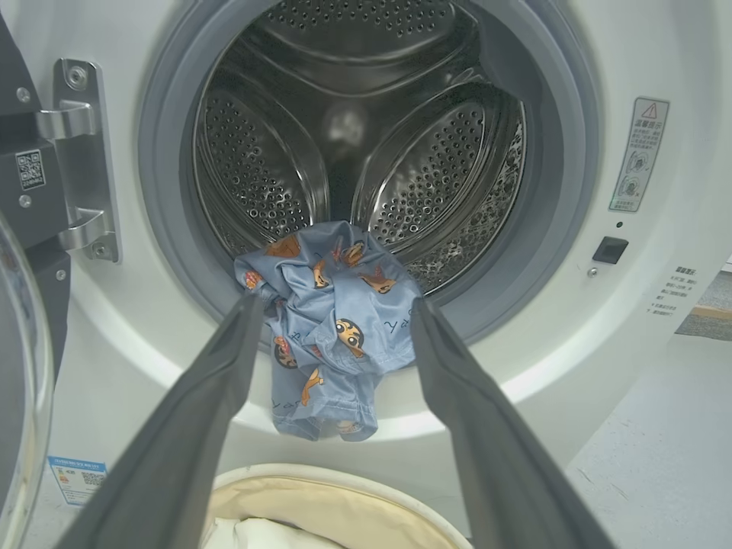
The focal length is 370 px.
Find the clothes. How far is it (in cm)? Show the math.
Pixel: (325, 327)
Opposite edges: (312, 226), (368, 437)
Size in pixels = sqrt((368 - 312)^2 + (437 - 226)^2) = 218 px
Real size: about 21.3 cm
Depth = focal length * real size / size in pixels = 370 * 21.3 / 218 = 36.2 cm
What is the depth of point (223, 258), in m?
0.357
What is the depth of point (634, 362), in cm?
35.3
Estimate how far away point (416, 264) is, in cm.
46.4
